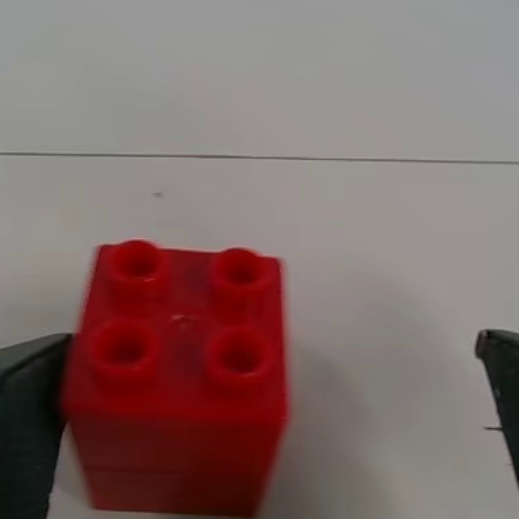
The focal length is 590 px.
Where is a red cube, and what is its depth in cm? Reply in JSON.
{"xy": [177, 380], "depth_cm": 8.4}
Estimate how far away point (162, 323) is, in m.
0.087
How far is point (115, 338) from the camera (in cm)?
8.2
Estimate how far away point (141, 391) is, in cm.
8.2
